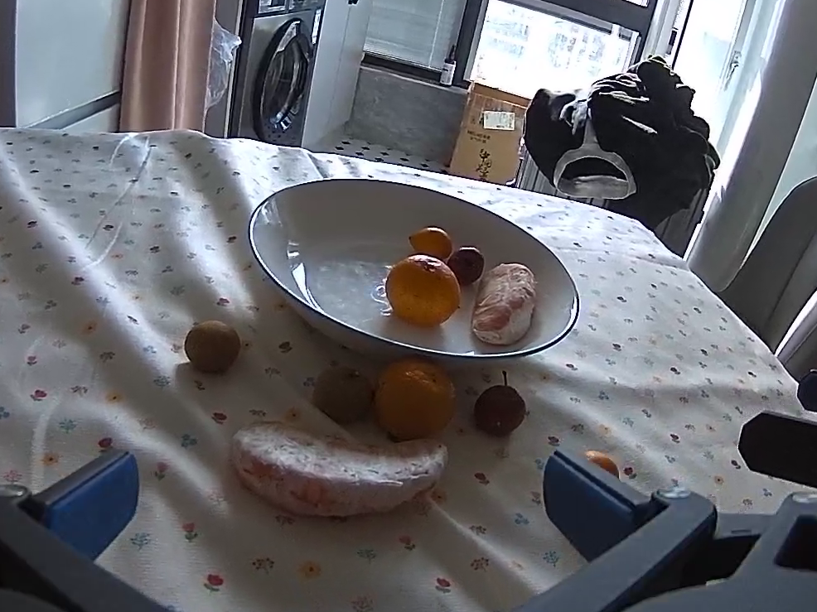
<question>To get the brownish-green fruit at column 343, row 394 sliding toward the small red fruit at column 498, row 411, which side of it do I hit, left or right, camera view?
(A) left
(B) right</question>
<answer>A</answer>
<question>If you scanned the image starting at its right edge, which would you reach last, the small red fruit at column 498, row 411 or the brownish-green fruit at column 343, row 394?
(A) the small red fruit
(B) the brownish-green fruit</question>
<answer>B</answer>
